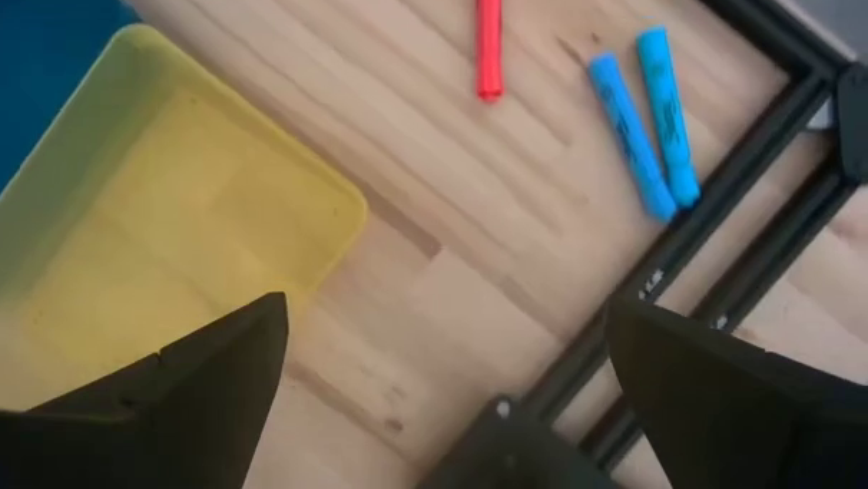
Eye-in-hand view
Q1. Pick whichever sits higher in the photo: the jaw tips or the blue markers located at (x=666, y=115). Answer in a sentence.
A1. The blue markers located at (x=666, y=115) is higher in the photo.

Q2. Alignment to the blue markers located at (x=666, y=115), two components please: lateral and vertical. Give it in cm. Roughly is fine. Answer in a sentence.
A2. Move 17 centimetres to the right and 2 centimetres up.

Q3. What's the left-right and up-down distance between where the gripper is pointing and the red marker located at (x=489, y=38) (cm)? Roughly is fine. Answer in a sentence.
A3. Slide 5 centimetres to the right and 7 centimetres up.

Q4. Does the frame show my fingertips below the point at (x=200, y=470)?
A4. No.

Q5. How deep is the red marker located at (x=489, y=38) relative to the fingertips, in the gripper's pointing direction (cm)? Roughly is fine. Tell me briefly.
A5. 25 centimetres more.

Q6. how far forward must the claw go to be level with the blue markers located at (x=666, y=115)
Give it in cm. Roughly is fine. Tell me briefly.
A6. Still 23 centimetres.

